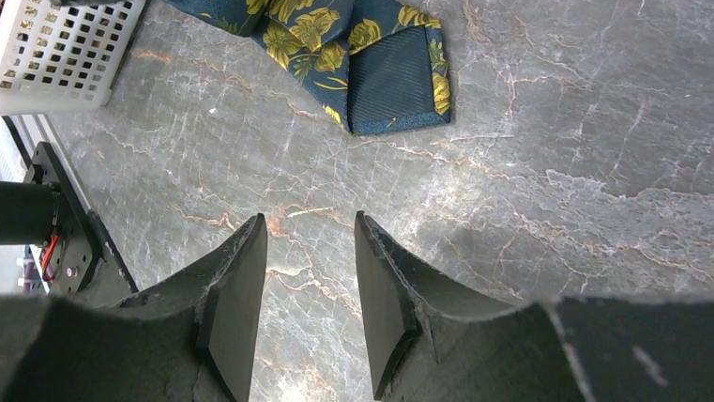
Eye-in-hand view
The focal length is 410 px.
The forward distance from the fingertips along the approach axis to the basket at [38, 69] is 7 in.
To center on the basket at [38, 69], the arm must translate left.
